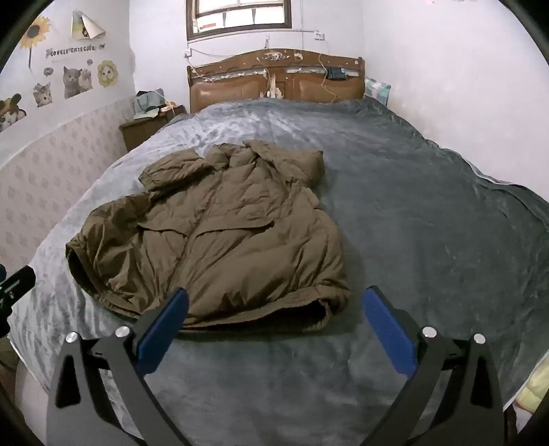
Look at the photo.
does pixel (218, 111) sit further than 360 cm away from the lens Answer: no
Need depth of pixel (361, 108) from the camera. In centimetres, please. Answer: Pixel (361, 108) sits about 142.4 cm away.
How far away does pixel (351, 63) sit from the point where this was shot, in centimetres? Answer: Close to 150.4 cm.
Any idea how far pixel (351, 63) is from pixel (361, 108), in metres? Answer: ~0.630 m
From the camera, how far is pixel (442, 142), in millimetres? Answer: The depth is 853 mm.
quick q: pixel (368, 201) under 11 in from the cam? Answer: no
